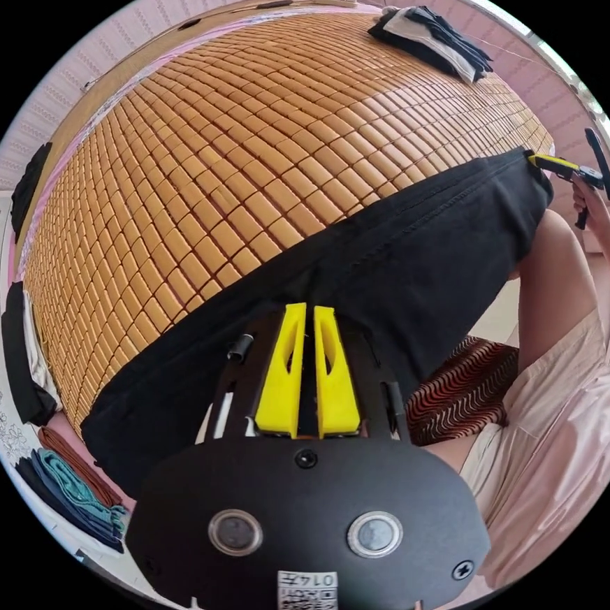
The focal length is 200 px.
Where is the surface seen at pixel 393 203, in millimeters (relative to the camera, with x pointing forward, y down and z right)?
(194, -116, 101)

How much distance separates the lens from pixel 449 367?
0.435m

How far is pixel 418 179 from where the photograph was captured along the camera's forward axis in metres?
0.194

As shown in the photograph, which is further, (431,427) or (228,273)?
(431,427)

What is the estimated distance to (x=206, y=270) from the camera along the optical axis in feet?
0.666

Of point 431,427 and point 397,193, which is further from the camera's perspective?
point 431,427

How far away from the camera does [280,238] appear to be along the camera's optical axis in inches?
7.99

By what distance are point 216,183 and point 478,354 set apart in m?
0.681

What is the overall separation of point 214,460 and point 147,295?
0.793 feet

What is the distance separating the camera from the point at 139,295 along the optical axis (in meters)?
0.204

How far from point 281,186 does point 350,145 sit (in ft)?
0.352

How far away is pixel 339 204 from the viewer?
202 millimetres

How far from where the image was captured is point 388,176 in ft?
0.646

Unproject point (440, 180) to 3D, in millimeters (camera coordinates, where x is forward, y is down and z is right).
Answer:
(188, -164, 176)

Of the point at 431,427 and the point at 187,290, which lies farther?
the point at 431,427

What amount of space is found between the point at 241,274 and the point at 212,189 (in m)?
0.117

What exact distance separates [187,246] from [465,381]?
60.3cm

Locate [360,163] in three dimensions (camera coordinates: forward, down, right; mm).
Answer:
(198, -173, 66)

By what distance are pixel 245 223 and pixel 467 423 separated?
0.504 metres

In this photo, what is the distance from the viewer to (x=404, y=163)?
19.4 cm

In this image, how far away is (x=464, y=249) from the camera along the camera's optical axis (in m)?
0.190
